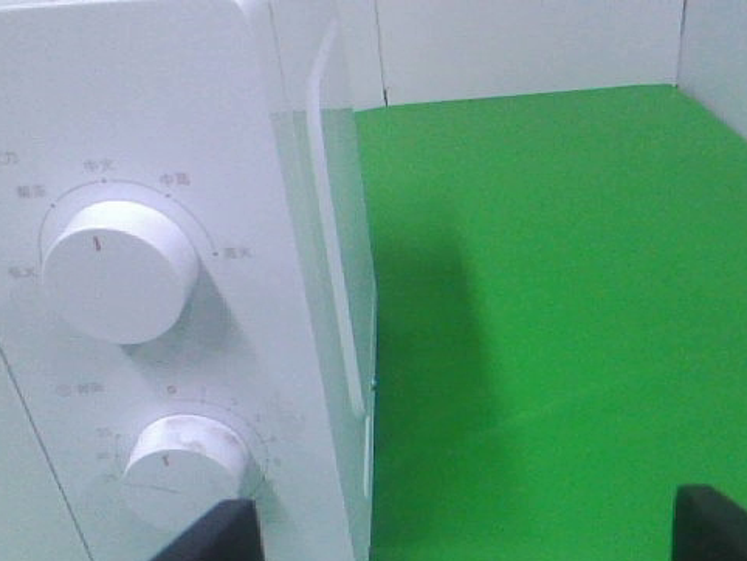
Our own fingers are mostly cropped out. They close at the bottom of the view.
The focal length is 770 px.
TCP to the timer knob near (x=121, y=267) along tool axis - 10.0 centimetres.
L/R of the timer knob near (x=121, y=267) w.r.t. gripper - Left.
